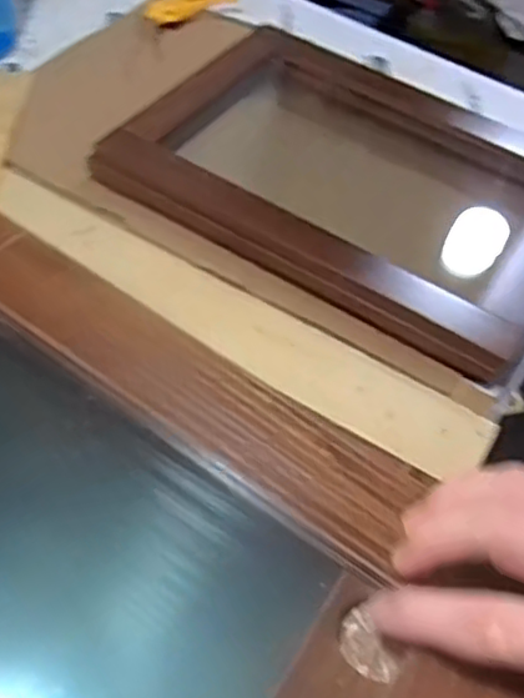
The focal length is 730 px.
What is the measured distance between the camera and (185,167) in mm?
792

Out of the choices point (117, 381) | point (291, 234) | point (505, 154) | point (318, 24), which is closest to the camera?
point (117, 381)

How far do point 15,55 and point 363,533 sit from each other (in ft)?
2.909

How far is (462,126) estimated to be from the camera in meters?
0.940

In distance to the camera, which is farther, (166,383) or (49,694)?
(49,694)

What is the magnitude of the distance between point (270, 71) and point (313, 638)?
2.828 feet

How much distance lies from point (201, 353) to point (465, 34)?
175.5 centimetres

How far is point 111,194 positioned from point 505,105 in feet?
1.911

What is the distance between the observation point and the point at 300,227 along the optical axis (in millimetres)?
761

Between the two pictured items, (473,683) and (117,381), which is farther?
(117,381)

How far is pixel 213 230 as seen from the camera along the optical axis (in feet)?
2.532

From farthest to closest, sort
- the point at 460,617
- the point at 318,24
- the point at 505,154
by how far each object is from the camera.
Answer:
the point at 318,24 → the point at 505,154 → the point at 460,617

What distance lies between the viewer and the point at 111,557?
81.6 cm

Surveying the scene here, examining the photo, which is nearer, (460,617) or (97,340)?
(460,617)

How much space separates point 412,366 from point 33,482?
1.396 feet

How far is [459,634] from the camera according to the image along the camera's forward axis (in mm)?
234

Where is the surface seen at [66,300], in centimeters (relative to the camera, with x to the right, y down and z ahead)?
(-9.2, -2.2, 34.3)

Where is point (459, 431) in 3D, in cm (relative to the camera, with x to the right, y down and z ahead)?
(17.4, 7.5, 65.8)

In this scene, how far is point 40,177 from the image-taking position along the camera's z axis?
0.807m

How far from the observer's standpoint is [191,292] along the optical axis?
72.8cm

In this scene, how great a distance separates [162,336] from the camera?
33.4 centimetres

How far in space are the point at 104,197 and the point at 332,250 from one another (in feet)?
0.836

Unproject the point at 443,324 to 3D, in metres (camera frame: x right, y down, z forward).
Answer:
(0.169, -0.021, 0.704)
